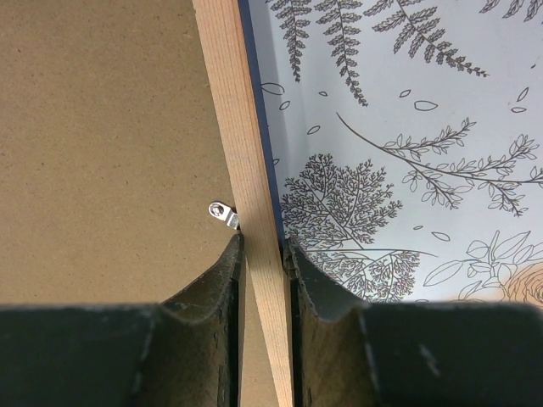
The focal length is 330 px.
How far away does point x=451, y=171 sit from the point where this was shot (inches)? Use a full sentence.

From the lens, point x=451, y=171 is about 5.4 inches away.

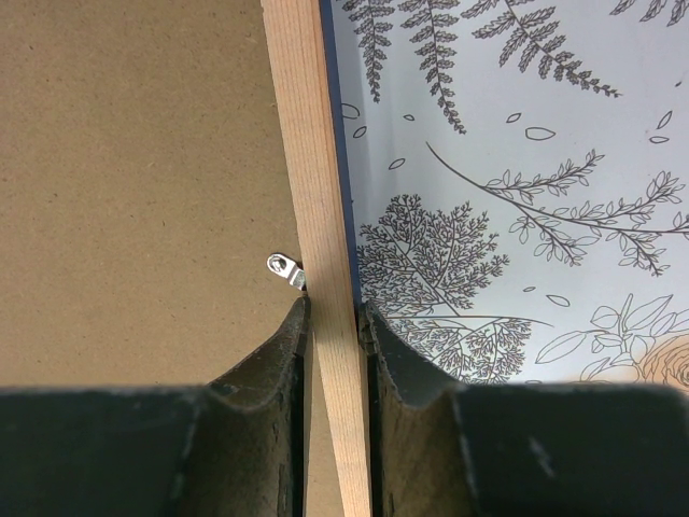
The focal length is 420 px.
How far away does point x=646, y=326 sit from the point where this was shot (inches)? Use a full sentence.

From the lens, point x=646, y=326 is about 5.8 inches away.

